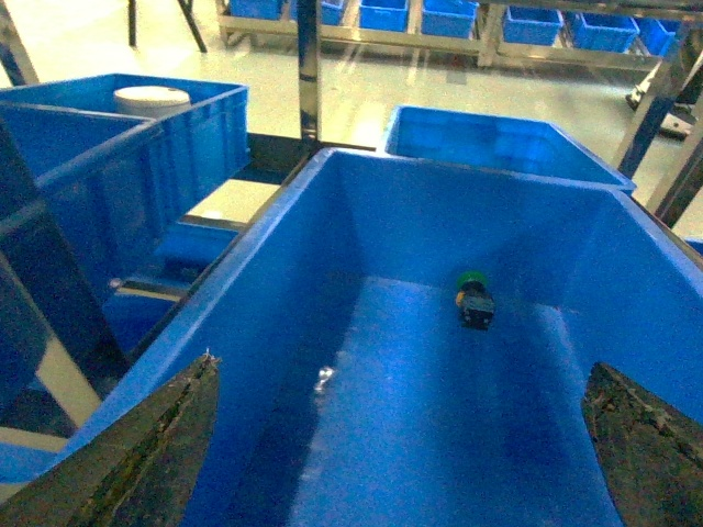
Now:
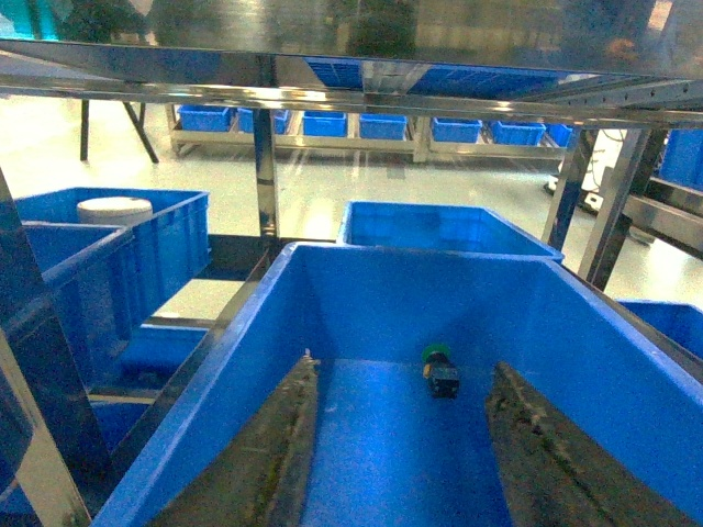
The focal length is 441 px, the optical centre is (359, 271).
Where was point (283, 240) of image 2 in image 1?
[322, 145]
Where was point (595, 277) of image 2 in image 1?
[667, 211]
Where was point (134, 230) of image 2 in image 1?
[164, 123]
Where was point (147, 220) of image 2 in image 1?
[179, 113]
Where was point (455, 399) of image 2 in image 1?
[486, 330]
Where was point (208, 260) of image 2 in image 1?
[246, 161]
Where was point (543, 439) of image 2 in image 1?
on the gripper
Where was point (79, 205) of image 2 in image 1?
[116, 93]
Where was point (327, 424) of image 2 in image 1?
[349, 342]
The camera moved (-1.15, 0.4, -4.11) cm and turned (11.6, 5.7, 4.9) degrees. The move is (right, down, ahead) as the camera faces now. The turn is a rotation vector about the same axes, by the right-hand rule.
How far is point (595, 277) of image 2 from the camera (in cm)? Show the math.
Same point in image 1: (667, 211)
Lens distortion: small
Corrected for the turn = (667, 211) rotated by (-11.6, -5.7, -4.9) degrees = (601, 279)
Disparity in x = 601 - 595 = 6 px, too small to triangulate
Estimated depth ≈ 102.0 cm
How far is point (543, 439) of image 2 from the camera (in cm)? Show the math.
Same point in image 1: it moves with the camera, so can't triangulate
Estimated depth ≈ 7.4 cm
